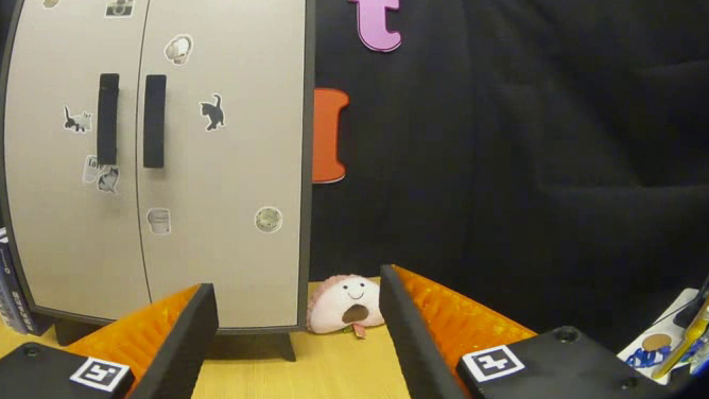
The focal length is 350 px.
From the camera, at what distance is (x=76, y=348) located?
78mm

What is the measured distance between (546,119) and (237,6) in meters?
0.934

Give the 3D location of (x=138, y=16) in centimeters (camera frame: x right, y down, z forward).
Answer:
(-34.1, -32.5, 38.4)

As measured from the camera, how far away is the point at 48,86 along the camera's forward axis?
36.5cm

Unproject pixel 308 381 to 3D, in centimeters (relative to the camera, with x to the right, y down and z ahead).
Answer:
(-7.6, 46.2, 64.6)

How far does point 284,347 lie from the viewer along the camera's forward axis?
0.745 m

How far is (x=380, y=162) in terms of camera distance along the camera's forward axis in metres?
1.111

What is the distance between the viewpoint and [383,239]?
118.4 centimetres

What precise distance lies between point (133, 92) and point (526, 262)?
1.171 m

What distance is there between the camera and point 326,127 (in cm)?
102.4

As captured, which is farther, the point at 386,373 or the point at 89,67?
the point at 386,373

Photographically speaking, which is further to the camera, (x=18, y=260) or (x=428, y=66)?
(x=428, y=66)

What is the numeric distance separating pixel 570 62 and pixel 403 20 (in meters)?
0.608

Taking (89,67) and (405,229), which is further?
(405,229)

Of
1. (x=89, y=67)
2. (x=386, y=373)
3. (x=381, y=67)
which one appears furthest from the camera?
(x=381, y=67)

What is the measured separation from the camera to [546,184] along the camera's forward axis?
0.944 meters

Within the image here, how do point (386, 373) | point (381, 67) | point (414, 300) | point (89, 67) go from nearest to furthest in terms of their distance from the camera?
point (414, 300) < point (89, 67) < point (386, 373) < point (381, 67)

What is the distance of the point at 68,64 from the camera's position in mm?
369

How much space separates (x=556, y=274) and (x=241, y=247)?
0.916m

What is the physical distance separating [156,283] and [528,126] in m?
1.106

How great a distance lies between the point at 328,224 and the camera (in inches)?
43.90

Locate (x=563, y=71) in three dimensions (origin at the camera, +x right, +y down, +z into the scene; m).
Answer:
(0.662, -0.389, 0.825)

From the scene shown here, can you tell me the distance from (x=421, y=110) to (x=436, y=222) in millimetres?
456
